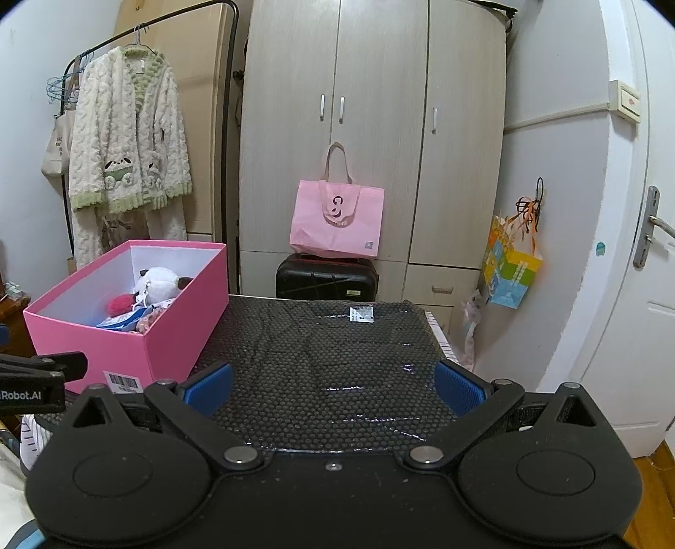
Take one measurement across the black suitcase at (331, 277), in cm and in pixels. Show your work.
Actual size ≈ 35.5 cm
Edges: (276, 275), (378, 280)
Apparent size = √((378 - 276)² + (280 - 275)²) = 102 px
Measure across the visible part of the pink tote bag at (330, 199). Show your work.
Actual size ≈ 31.2 cm
Edges: (297, 195), (383, 206)
Apparent size = √((383 - 297)² + (206 - 195)²) = 87 px
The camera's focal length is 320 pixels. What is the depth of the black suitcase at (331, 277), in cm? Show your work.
Depth = focal length · actual size / apparent size = 320 · 35.5 / 102 = 111.4 cm
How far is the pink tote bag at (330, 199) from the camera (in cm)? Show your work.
Depth = focal length · actual size / apparent size = 320 · 31.2 / 87 = 114.8 cm
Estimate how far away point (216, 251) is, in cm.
49.5
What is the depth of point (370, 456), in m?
0.056
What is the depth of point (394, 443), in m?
0.295
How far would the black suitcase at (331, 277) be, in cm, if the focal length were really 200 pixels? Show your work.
Depth = focal length · actual size / apparent size = 200 · 35.5 / 102 = 69.6 cm
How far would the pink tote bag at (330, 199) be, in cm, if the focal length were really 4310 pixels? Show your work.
Depth = focal length · actual size / apparent size = 4310 · 31.2 / 87 = 1545.7 cm
